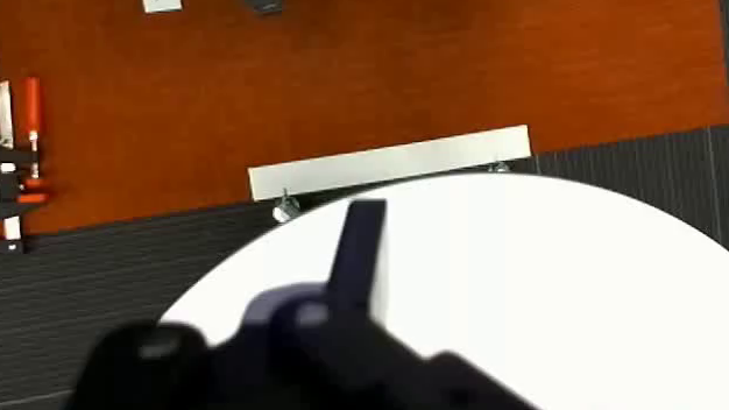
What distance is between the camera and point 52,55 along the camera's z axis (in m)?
1.213

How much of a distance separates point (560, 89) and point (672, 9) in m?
0.211

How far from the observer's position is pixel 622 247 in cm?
60.6

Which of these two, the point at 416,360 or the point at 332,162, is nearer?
the point at 416,360

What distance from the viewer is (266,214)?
4.221 feet

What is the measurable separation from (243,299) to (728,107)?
0.966 meters

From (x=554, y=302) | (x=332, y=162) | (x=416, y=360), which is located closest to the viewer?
(x=416, y=360)

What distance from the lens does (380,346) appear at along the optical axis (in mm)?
109

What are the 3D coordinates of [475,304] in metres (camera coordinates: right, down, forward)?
(0.080, 0.070, 0.609)

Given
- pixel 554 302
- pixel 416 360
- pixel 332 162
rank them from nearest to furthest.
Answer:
pixel 416 360
pixel 554 302
pixel 332 162

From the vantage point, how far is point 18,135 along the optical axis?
122.2 centimetres

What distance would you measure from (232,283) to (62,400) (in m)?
0.839

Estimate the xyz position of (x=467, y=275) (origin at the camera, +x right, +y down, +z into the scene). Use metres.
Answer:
(0.073, 0.050, 0.605)

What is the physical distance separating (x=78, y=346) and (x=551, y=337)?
887 millimetres

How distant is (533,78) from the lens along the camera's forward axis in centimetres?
123.9

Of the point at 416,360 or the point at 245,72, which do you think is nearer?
the point at 416,360

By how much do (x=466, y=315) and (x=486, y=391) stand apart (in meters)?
0.524

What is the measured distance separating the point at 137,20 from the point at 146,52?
46 millimetres

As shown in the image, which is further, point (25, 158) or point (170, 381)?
point (25, 158)

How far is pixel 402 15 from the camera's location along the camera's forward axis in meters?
1.214

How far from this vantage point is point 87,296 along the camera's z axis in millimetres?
1297

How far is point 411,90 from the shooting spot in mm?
1234

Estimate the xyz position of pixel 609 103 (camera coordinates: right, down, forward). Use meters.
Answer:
(0.370, -0.153, 1.254)
